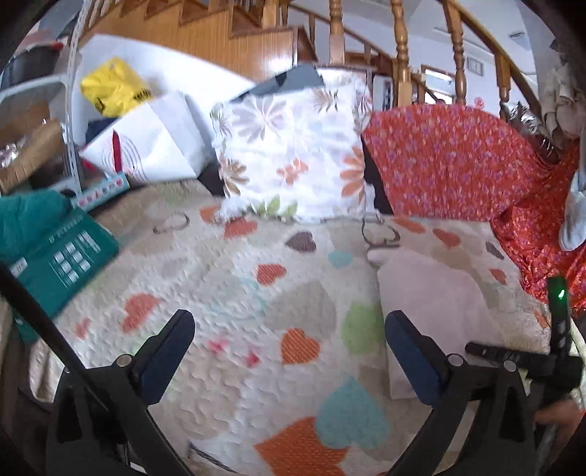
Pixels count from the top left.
**Give me the depth of the spot at pixel [119, 243]. Answer in a sentence.**
The distance from the camera to the spot at pixel [119, 243] is 18.4 in.

**When you look at this photo, can you tell me which of the two, the spot at pixel [311, 144] or the spot at pixel [186, 82], is positioned farther away from the camera that took it? Answer in a sentence.**
Given the spot at pixel [311, 144] and the spot at pixel [186, 82], the farther one from the lens is the spot at pixel [186, 82].

**Depth order question: does the spot at pixel [439, 292] come after the spot at pixel [281, 111] going away from the camera?**
No

